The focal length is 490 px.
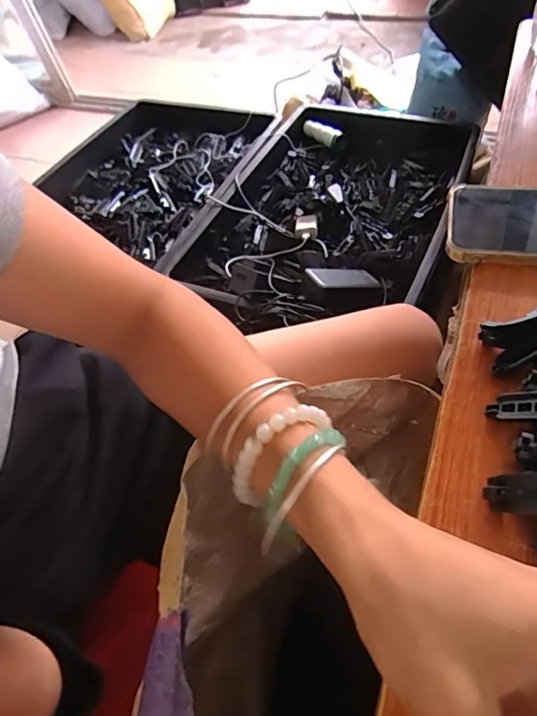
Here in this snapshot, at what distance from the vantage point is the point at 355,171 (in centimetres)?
96.7

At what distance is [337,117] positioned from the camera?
1038mm

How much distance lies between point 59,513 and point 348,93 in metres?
1.244

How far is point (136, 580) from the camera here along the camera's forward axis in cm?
46.0

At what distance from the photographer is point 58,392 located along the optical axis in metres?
0.356

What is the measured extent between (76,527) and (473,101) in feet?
3.521

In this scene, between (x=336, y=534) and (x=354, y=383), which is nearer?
(x=336, y=534)

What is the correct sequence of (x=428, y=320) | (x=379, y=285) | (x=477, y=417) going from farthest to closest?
(x=379, y=285) > (x=428, y=320) > (x=477, y=417)

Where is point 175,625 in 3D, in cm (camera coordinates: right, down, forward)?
(-4.6, 13.8, 27.8)

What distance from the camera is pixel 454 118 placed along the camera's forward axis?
1.001 metres

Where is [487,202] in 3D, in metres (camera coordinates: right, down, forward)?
(0.176, -0.126, 0.363)

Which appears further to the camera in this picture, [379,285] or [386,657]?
[379,285]

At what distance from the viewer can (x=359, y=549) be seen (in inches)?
7.03

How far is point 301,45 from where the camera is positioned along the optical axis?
6.576ft

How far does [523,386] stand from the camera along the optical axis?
0.880 ft

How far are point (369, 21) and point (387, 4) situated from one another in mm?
290

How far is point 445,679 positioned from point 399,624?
19 millimetres

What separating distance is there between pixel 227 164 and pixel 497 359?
895mm

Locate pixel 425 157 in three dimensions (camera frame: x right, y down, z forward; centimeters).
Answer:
(33.1, -42.5, 96.2)

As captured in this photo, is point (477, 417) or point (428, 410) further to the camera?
point (428, 410)

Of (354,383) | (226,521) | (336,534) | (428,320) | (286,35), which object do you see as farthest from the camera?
(286,35)

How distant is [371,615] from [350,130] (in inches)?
41.96

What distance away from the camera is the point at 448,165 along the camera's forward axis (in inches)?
36.72
